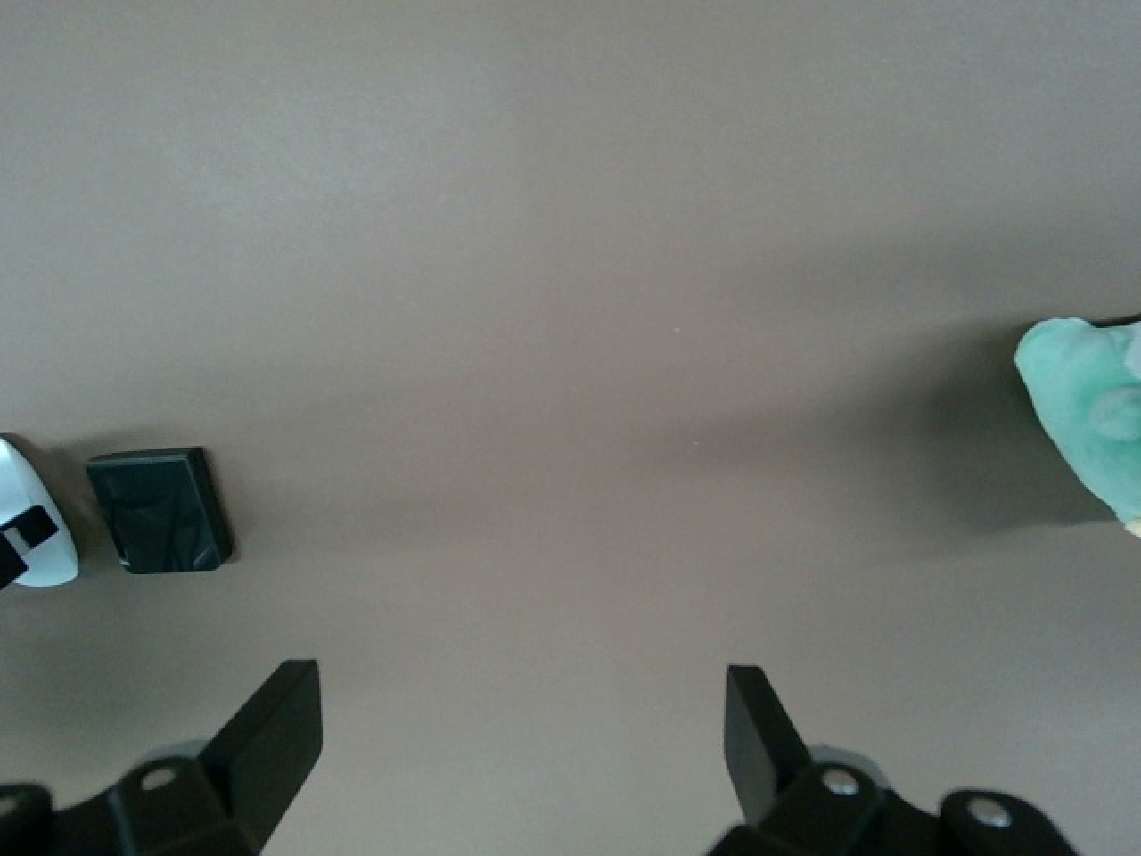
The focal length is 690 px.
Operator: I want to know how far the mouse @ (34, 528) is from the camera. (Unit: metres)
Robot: ~0.446 metres.
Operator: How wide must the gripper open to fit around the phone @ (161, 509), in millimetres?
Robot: ~77 millimetres.
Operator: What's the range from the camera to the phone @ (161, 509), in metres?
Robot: ~0.445 metres.
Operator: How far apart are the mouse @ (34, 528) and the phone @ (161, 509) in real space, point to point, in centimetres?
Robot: ~8.5 centimetres.
